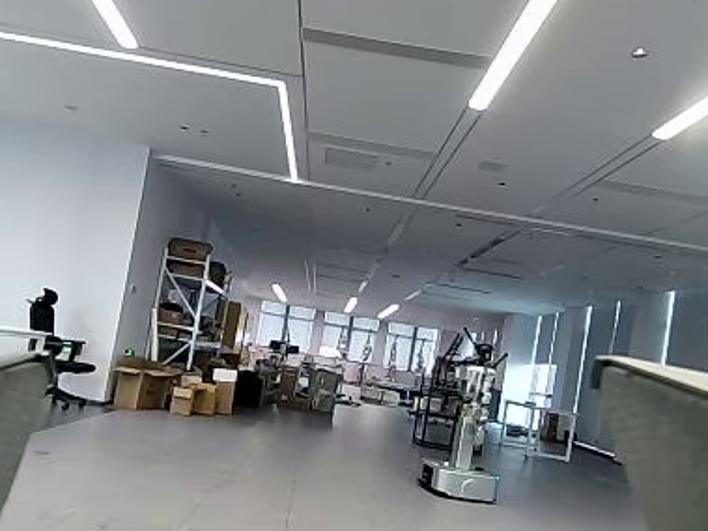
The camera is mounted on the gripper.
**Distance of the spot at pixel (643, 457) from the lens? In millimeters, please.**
~81 mm

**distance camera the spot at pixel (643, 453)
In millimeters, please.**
~81 mm

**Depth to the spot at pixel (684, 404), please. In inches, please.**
~2.8 in

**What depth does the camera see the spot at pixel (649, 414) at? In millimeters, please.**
~79 mm

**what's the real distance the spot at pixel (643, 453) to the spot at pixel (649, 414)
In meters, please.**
~0.007 m

